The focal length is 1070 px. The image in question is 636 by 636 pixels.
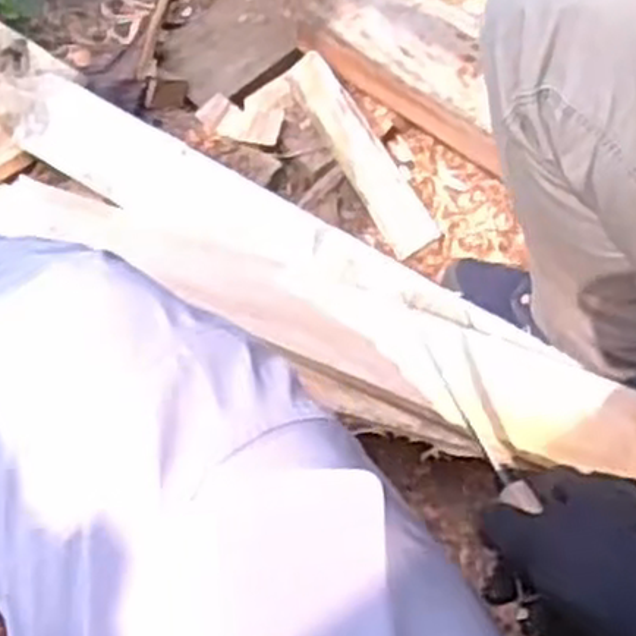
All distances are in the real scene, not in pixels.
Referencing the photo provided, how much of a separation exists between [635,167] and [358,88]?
53.9 cm

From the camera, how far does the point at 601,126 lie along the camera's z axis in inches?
21.11

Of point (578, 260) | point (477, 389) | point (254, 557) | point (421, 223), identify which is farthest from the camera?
point (421, 223)

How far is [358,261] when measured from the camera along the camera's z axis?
3.086 ft

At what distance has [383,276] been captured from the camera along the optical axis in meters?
0.929

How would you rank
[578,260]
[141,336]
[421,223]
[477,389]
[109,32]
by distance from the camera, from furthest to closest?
[109,32] → [421,223] → [477,389] → [578,260] → [141,336]

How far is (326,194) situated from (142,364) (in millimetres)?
581

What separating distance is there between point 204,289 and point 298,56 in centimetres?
32.5

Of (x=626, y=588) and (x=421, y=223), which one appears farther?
(x=421, y=223)

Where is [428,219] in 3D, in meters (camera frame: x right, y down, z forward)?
(0.105, -0.094, 1.008)

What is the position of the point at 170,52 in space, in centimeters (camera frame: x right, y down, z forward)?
(-16.1, -29.1, 114.5)

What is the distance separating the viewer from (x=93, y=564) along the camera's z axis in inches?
18.43

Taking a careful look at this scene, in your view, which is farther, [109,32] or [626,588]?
[109,32]

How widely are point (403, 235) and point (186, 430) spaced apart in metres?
0.580

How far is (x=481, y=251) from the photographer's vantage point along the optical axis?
1.021m

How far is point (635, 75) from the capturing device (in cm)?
51.9

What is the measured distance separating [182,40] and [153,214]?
0.260 meters

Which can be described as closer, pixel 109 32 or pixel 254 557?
pixel 254 557

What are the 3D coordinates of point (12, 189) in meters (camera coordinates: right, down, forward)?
(-0.308, -0.129, 1.066)

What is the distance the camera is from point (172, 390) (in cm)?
48.3

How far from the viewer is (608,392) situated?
753 mm

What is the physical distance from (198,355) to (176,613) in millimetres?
114

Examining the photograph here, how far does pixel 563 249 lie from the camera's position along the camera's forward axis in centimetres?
63.6
